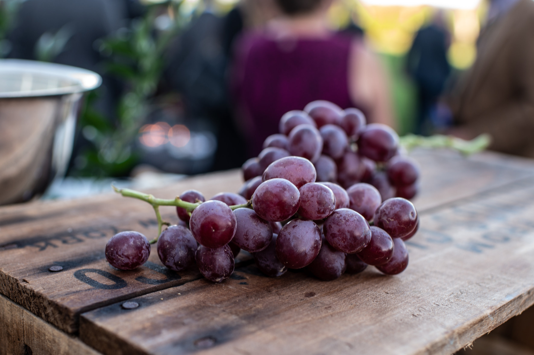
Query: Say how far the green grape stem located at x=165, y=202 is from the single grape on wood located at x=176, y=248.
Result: approx. 23mm
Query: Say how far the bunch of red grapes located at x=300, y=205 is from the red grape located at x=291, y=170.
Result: approx. 20mm
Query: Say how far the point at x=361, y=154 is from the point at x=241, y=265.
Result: approx. 107mm
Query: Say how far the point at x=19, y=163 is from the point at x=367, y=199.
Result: approx. 203mm
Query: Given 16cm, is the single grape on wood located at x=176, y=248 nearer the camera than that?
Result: no
